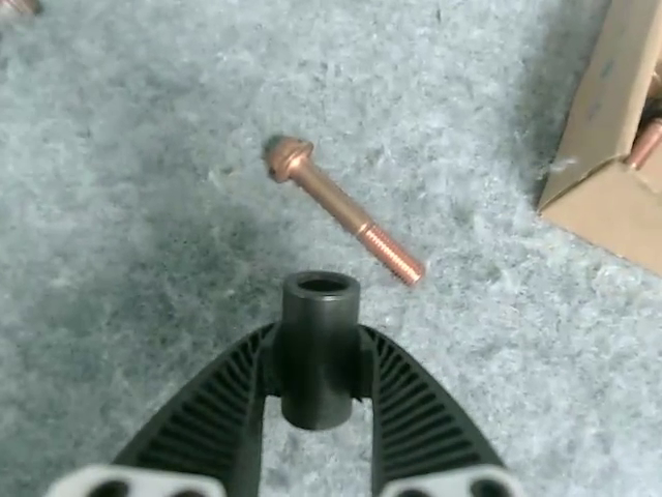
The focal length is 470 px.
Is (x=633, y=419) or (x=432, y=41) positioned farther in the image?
(x=432, y=41)

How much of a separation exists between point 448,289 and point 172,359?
10.1 cm

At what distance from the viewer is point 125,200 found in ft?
0.56

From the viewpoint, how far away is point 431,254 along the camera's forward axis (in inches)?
7.07

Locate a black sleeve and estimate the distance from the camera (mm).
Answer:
[322,311], 110 mm

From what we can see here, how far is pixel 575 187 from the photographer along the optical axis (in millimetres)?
168

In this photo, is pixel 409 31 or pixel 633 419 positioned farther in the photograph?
pixel 409 31

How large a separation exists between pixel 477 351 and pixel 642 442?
0.07 m

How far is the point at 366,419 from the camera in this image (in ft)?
0.52

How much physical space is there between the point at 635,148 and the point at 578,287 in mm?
67

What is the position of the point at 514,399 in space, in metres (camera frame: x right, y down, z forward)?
(0.061, 0.053, 0.167)

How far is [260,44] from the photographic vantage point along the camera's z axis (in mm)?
200

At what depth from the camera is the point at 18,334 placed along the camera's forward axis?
15.3 cm

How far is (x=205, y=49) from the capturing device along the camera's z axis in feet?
0.64

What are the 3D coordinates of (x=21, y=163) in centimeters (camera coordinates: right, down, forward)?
(-11.8, -3.1, 17.1)

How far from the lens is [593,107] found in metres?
0.18

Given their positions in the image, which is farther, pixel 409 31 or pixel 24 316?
pixel 409 31

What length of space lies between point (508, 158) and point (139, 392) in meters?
0.17
